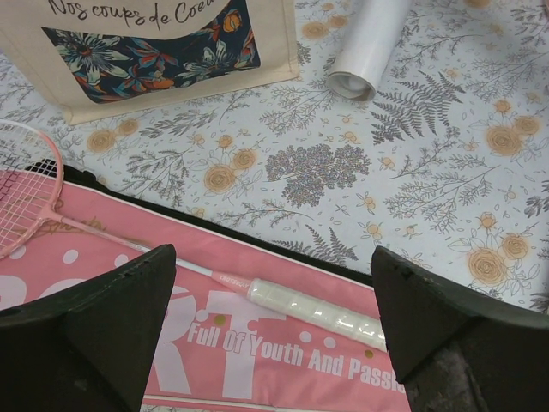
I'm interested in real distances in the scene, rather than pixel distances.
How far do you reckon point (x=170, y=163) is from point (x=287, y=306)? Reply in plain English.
The 3D distance between point (x=170, y=163) and point (x=287, y=306) comes to 9.6 inches.
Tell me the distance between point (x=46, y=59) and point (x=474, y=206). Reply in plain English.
The 3D distance between point (x=46, y=59) and point (x=474, y=206) comes to 20.6 inches.
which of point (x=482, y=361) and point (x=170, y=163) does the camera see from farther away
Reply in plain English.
Out of point (x=482, y=361) and point (x=170, y=163), the one further from the camera is point (x=170, y=163).
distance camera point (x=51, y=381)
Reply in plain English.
The distance from the camera to point (x=51, y=381) comes out to 2.7 inches.
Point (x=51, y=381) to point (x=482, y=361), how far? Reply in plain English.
Taking depth into account, point (x=51, y=381) and point (x=482, y=361) are 3.5 inches apart.
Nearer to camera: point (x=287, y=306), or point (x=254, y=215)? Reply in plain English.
Between point (x=287, y=306) and point (x=254, y=215), the lens is nearest to point (x=287, y=306).
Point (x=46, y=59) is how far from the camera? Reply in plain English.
Point (x=46, y=59) sits 14.8 inches from the camera.
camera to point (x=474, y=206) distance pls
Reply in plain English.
The camera sees point (x=474, y=206) at a depth of 15.4 inches.
